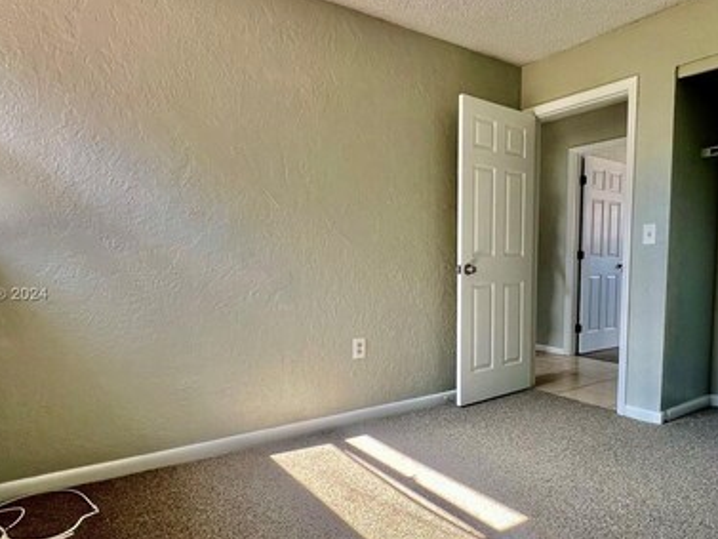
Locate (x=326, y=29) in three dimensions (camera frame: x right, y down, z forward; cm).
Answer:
(-15, -130, 282)

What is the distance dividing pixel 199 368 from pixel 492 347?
73.5 inches

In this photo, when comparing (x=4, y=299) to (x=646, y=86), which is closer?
(x=4, y=299)

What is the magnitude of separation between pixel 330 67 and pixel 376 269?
115cm

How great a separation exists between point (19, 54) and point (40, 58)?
66mm

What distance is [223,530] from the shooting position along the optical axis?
5.91ft

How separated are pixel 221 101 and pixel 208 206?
51 cm

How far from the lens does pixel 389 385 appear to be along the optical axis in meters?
3.06

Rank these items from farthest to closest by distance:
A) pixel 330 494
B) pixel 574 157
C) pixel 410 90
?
pixel 574 157, pixel 410 90, pixel 330 494

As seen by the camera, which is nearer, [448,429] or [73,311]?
[73,311]

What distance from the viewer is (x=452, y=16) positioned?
2.88 meters

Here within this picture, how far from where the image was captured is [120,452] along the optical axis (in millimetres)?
2332

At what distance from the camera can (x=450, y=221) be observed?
3.30 meters

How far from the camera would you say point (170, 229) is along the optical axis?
2423mm

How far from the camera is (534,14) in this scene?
280 cm

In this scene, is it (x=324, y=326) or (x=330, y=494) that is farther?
(x=324, y=326)

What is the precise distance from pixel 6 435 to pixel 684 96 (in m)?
3.73

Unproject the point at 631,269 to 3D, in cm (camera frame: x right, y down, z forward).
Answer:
(168, 0, 287)

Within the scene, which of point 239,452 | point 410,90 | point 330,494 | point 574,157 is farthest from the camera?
point 574,157

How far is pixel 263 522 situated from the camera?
6.03 ft

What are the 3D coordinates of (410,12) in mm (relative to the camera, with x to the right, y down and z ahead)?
(315, -1442, 2871)

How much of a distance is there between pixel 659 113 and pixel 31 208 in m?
3.17

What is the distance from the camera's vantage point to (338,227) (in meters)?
2.87
